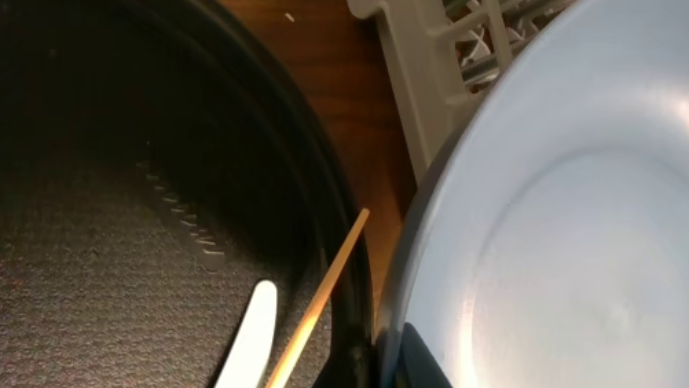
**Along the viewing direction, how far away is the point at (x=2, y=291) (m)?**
0.18 m.

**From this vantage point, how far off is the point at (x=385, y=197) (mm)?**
289 mm.

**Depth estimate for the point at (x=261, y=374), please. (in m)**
0.22 m.

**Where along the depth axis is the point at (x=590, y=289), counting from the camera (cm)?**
14 cm.

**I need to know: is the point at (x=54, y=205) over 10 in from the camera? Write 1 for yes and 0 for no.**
0

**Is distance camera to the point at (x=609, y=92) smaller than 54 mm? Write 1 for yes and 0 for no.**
0

